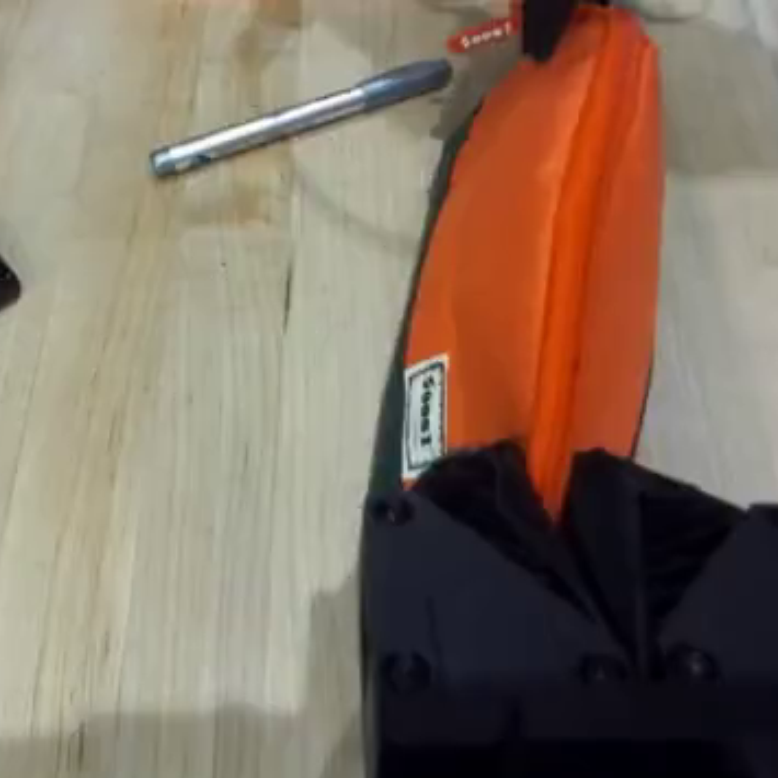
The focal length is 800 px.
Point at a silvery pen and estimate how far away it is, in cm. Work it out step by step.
Pixel: (303, 117)
Edges: (149, 165), (452, 68)
Size in the image = √((452 - 149)² + (165 - 68)²) = 318 px
Physical size ≈ 14.3 cm
Distance = focal length · physical size / size in the image = 800 · 14.3 / 318 = 36.0 cm
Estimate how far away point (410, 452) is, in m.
0.239
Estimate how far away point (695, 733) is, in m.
0.092
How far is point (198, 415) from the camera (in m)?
0.293
